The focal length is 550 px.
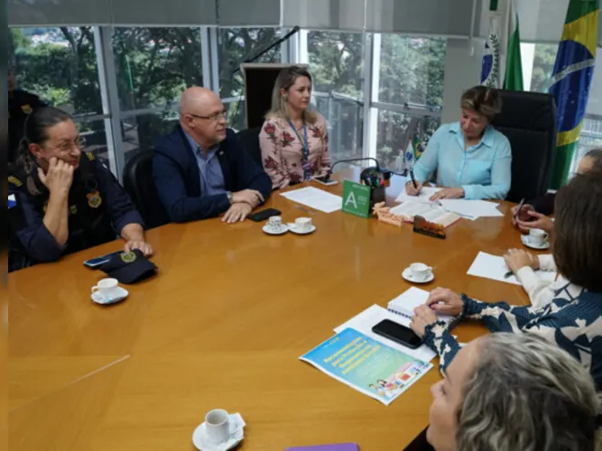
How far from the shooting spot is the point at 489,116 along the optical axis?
2683mm

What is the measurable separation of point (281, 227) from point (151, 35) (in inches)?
98.5

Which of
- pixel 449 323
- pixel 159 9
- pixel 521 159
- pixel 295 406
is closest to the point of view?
pixel 295 406

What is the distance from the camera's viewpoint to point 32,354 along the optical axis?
4.69 feet

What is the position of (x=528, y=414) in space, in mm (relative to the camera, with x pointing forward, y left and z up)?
(794, -337, -281)

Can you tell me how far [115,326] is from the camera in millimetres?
1560

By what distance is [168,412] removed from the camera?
123cm

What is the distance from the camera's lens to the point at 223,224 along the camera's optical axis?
2304 mm

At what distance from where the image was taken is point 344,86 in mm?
4852

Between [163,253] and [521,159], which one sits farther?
[521,159]

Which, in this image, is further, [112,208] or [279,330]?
[112,208]

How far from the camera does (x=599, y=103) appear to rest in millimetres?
3415

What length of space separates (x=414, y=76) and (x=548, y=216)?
2.24m

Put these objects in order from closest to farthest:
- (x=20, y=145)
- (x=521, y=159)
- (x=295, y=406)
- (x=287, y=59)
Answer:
(x=295, y=406) → (x=20, y=145) → (x=521, y=159) → (x=287, y=59)

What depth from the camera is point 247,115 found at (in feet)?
12.7

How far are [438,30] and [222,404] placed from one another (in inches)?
130

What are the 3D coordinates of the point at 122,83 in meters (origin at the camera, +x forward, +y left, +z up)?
(3.98, 1.24, 1.00)

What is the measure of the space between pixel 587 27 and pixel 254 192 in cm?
226

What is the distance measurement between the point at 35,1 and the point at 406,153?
8.90 ft

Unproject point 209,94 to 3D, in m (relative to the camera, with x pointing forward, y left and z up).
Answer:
(2.52, 0.41, 0.59)

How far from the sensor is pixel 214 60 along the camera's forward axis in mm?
4432

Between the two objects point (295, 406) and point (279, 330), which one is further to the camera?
point (279, 330)

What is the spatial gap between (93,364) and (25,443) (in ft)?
0.89
